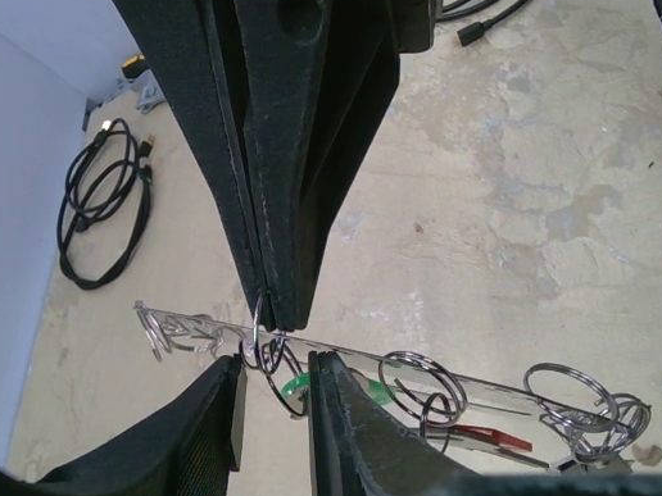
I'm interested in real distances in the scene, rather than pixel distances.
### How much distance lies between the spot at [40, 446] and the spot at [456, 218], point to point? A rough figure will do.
20 inches

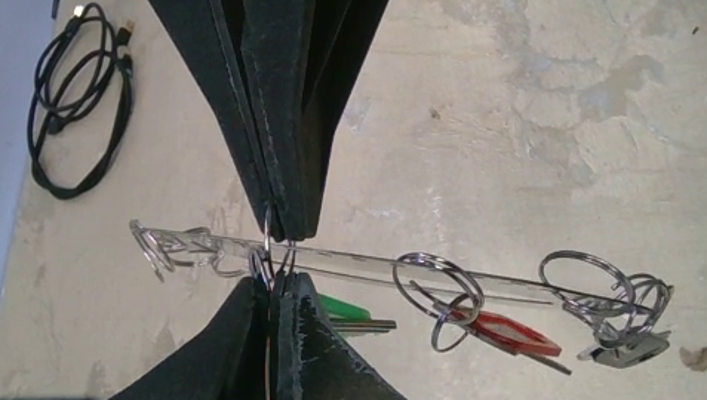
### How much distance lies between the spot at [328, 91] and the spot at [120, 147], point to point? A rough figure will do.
20 inches

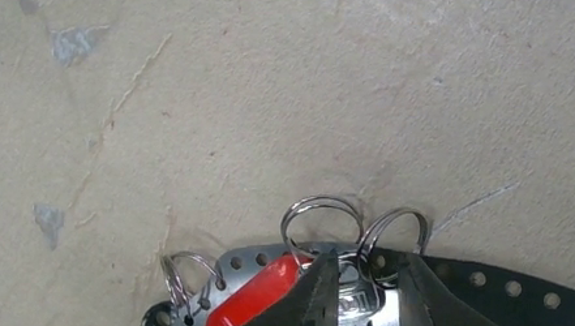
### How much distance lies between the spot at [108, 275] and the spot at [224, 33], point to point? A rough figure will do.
4 inches

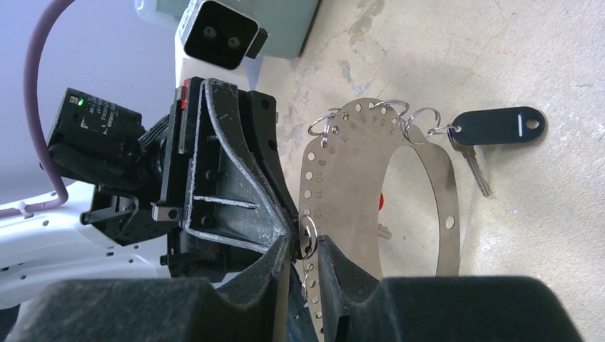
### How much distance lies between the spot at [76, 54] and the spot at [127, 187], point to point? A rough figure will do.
16 inches

